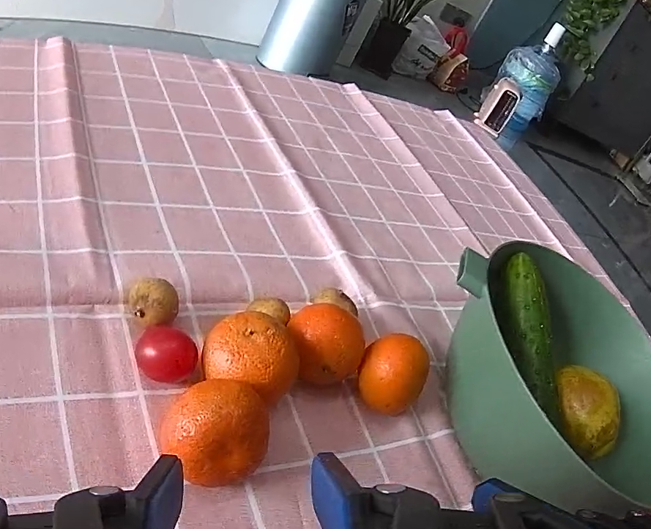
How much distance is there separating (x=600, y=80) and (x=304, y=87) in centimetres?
267.6

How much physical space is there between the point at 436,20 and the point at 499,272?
2355mm

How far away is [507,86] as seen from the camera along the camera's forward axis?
2183mm

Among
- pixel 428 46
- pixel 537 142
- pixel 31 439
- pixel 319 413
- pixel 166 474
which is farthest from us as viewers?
pixel 537 142

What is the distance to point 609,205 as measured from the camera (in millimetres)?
2548

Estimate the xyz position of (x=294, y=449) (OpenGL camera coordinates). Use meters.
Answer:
(-0.014, -0.091, -0.259)

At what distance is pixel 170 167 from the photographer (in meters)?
0.381

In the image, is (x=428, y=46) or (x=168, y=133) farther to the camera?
(x=428, y=46)

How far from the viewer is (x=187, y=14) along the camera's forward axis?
1603 millimetres

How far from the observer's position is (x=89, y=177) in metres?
0.330

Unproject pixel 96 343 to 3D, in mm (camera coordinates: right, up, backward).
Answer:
(-112, -38, -249)

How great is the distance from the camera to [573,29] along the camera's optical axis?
2.456m

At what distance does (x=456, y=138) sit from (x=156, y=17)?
1.272 meters

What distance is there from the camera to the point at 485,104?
2.312 meters

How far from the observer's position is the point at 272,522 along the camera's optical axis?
0.225m

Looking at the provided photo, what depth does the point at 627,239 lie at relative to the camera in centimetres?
231.5

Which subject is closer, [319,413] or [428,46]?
[319,413]

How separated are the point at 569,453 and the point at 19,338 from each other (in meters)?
0.267

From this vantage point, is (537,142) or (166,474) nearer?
(166,474)

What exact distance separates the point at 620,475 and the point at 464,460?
0.419 ft

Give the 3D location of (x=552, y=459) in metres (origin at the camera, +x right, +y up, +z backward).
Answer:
(0.112, -0.089, -0.235)

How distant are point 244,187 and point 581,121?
116.76 inches

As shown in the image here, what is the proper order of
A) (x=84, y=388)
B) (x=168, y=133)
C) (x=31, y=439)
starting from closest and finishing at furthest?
(x=31, y=439) → (x=84, y=388) → (x=168, y=133)
